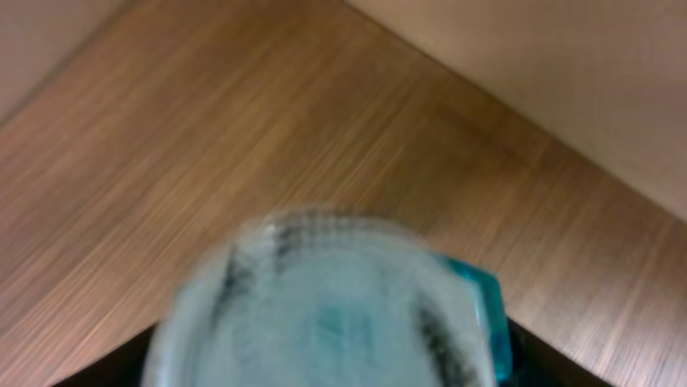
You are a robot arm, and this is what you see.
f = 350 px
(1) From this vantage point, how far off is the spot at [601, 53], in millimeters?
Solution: 233 millimeters
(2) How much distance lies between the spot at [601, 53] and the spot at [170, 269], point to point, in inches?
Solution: 13.7 inches
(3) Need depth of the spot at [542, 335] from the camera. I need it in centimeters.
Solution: 27.6 centimeters
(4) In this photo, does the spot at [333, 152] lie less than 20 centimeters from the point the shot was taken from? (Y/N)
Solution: N
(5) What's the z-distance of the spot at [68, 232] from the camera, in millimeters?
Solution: 272 millimeters
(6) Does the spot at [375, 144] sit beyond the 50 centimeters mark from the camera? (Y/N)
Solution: N
